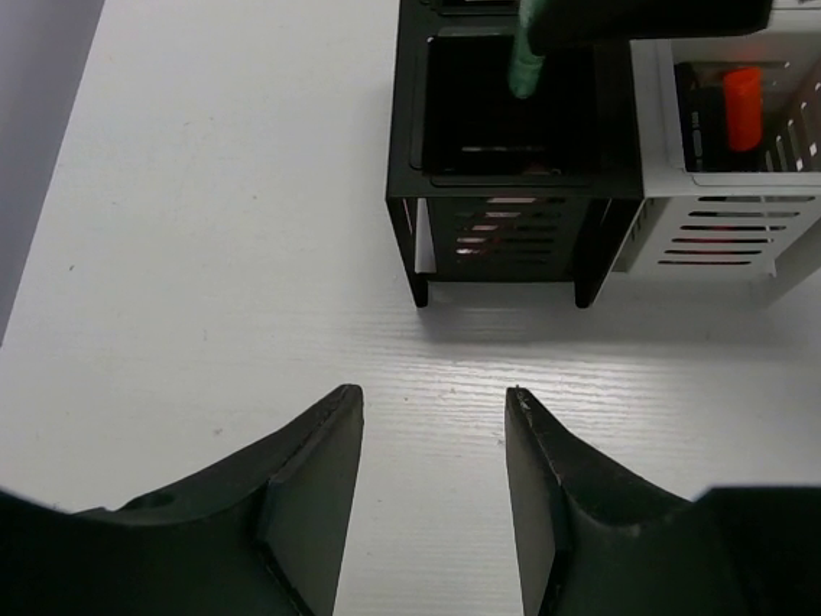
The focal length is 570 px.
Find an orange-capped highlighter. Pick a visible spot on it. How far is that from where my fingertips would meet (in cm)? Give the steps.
Where the fingertips would meet: at (431, 399), depth: about 14.9 cm
Orange-capped highlighter: at (743, 83), depth: about 26.2 cm
Forward = object depth - fingertip depth = 26.2 - 14.9 = 11.3 cm
Right of the fingertips: about 14.2 cm
Down from the fingertips: about -13.4 cm
Total distance = sqrt(forward^2 + right^2 + down^2) = sqrt(11.3^2 + 14.2^2 + (-13.4)^2) = 22.6 cm
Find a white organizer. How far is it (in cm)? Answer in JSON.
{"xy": [759, 232], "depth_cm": 27.4}
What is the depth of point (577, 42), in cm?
20.7
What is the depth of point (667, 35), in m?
0.201
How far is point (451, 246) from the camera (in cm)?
30.4
